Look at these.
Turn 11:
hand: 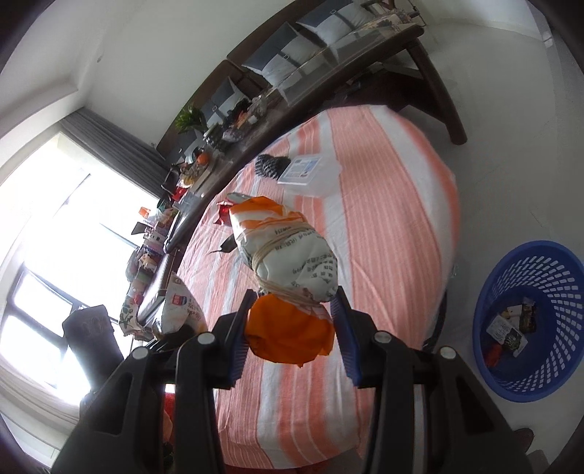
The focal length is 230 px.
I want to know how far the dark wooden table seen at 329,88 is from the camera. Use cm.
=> 50.2
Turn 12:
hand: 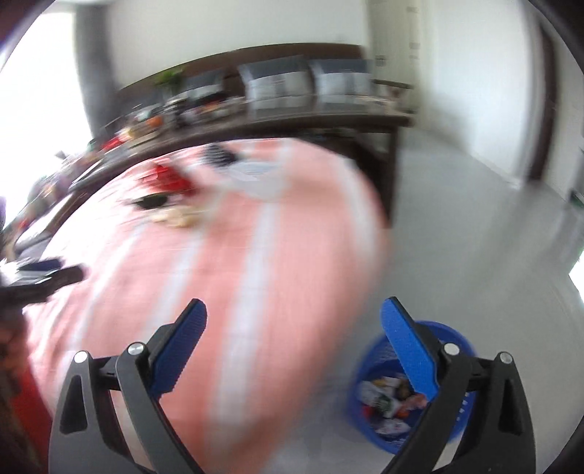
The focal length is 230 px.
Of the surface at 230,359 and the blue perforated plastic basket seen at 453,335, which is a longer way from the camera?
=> blue perforated plastic basket seen at 453,335
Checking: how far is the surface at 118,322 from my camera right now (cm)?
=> 15.9
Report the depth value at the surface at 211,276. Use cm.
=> 20.1
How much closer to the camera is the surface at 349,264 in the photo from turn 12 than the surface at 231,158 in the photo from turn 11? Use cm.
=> 52.2
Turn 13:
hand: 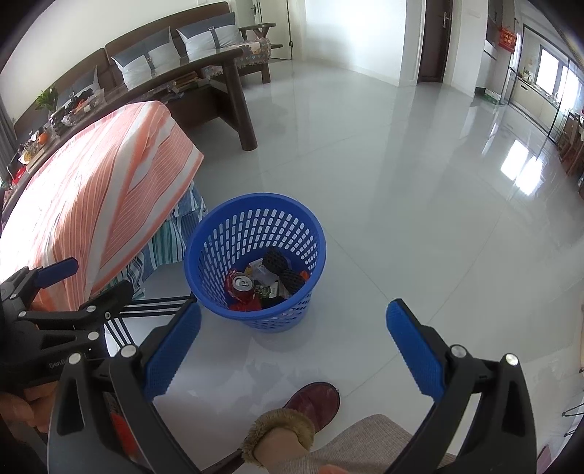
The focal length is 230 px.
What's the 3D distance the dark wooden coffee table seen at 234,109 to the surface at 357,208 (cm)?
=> 65.0
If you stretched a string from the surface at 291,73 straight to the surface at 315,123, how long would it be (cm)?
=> 129.3
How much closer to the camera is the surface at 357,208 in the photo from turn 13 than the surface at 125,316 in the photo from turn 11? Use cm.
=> 43.3
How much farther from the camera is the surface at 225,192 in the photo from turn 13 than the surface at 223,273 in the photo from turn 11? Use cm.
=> 43.6
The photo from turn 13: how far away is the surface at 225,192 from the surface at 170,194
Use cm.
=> 41.2
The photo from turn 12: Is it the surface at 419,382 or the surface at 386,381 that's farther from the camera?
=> surface at 386,381
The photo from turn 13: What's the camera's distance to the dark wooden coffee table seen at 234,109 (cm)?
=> 81.0
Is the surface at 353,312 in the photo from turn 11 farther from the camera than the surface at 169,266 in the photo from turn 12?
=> No.
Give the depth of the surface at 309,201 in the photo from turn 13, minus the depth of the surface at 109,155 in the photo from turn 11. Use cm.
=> -92.1
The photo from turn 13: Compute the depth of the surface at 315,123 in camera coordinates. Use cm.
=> 111.0
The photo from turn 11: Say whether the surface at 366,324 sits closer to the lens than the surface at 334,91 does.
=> Yes.
